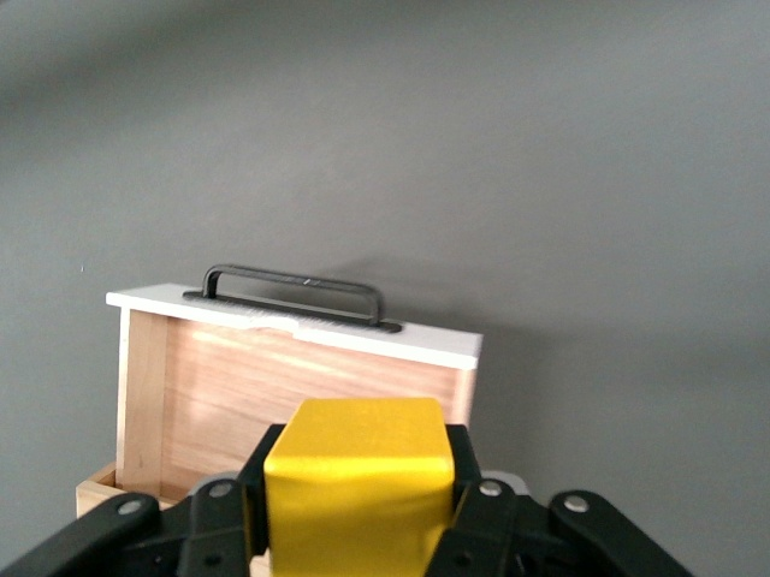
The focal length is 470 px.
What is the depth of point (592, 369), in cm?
48.7
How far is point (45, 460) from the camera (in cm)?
67.6
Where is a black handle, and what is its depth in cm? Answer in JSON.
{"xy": [365, 291], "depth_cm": 40.1}
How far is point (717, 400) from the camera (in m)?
0.47
